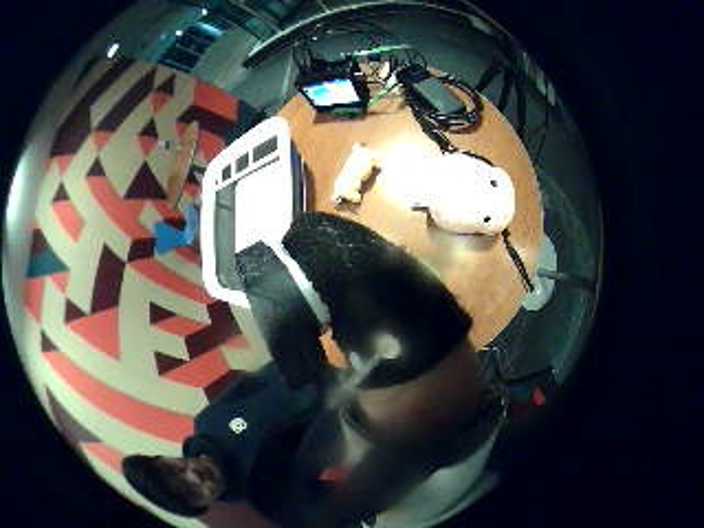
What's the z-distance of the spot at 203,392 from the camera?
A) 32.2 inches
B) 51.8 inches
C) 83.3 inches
A)

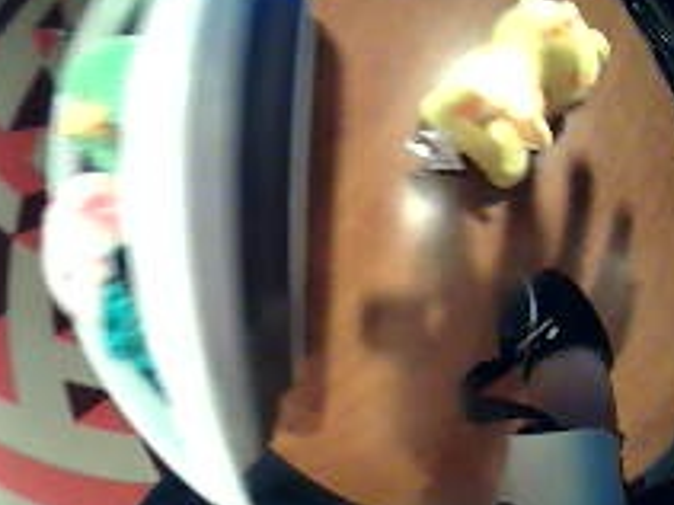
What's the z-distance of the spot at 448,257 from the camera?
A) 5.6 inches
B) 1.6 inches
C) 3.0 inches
A)

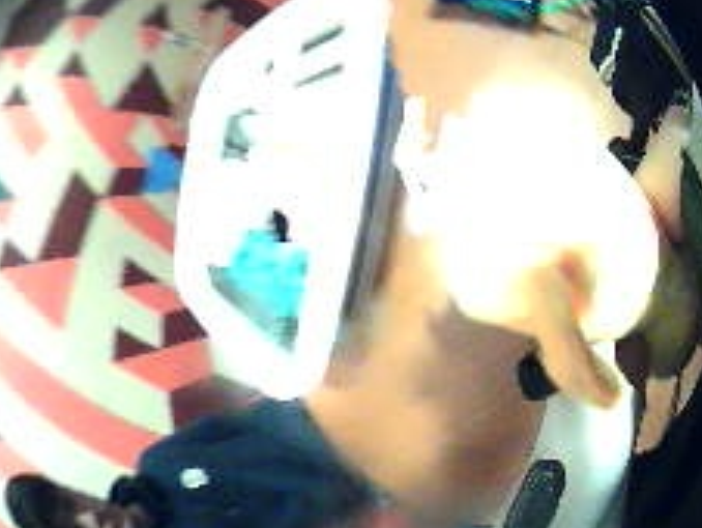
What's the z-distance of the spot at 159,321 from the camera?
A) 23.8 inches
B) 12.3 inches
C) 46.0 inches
C)

